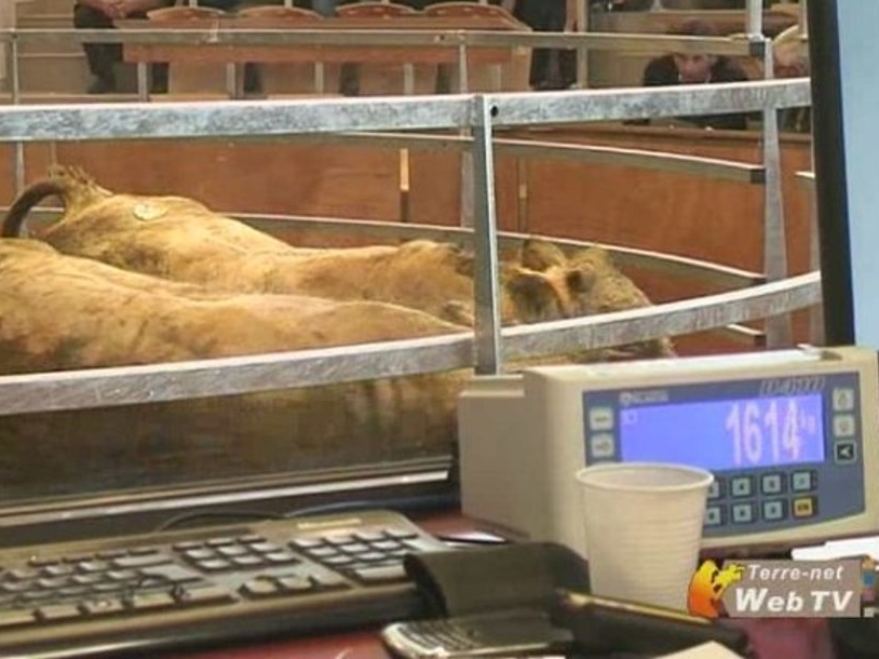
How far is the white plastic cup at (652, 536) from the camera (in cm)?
129.8
